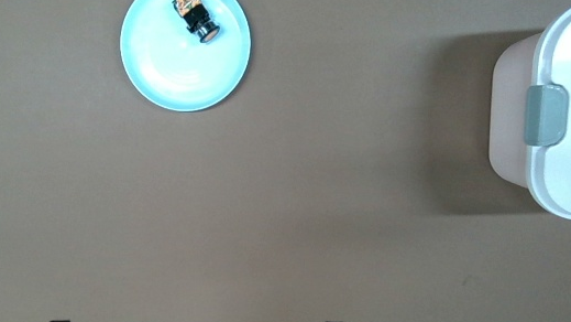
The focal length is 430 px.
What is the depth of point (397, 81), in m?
0.606
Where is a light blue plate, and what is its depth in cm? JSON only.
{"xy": [183, 74], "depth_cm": 61.6}
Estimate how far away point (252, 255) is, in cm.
66.4
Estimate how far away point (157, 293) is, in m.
0.684
